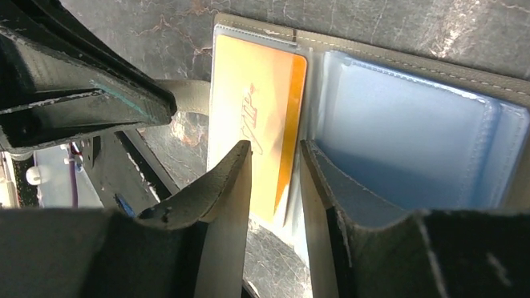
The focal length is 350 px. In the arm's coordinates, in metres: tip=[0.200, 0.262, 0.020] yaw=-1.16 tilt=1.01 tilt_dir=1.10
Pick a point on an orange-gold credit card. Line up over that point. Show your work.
Orange-gold credit card: at (257, 98)
Going straight down, the gripper lands at: (286, 143)
Error right in the picture ≈ -0.019 m
Error up in the picture ≈ 0.018 m
Picture right, in the arm's axes = (cos(yaw), sin(yaw)) = (cos(-1.16), sin(-1.16)) = (0.399, -0.917)
Picture up, in the arm's axes = (-sin(yaw), cos(yaw)) = (0.917, 0.399)
Move = error right * picture right + error up * picture up = -0.019 * (0.399, -0.917) + 0.018 * (0.917, 0.399) = (0.009, 0.025) m
Goal = tip + move = (0.200, 0.262) + (0.009, 0.025) = (0.209, 0.287) m
Length of the move = sqrt(0.009^2 + 0.025^2) = 0.027 m
Lined up before the move (within 0.02 m)? 0.027 >= 0.02, so no
